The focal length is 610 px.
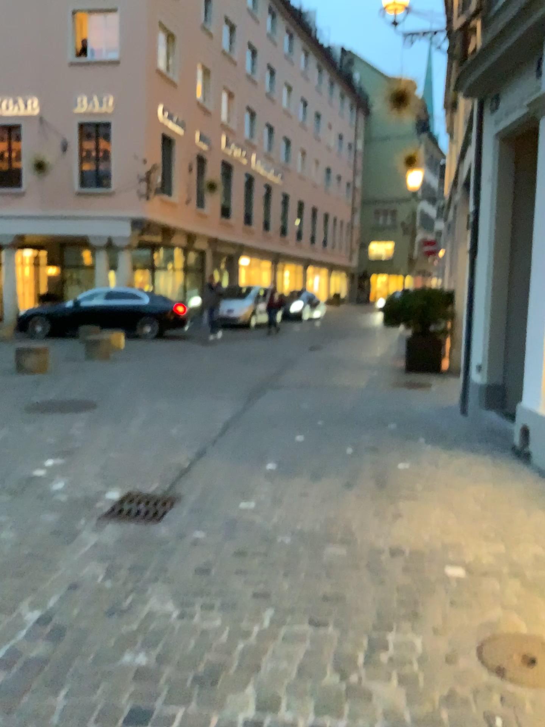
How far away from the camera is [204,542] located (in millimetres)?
3217

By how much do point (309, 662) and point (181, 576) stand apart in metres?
0.88

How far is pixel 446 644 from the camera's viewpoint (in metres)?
2.25

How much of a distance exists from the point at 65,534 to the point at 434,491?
2305 millimetres

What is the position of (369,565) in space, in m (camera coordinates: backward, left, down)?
(-2.93, -0.47, 1.01)

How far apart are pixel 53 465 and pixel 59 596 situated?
78.1 inches

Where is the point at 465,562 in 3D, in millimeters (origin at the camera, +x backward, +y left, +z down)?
(-2957, -941, 1001)

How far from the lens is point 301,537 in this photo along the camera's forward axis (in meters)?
3.28

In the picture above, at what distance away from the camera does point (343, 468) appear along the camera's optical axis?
14.9ft

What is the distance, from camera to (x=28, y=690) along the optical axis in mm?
1992

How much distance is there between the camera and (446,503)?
12.5 feet

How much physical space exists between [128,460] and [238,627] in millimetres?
2552

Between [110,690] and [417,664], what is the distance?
1038mm

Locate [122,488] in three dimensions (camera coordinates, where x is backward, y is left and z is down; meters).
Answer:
(-4.08, 1.00, 0.89)

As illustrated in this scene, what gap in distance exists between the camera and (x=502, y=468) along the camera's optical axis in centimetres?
453

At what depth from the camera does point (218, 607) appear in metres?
2.54

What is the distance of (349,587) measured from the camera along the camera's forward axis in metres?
2.70
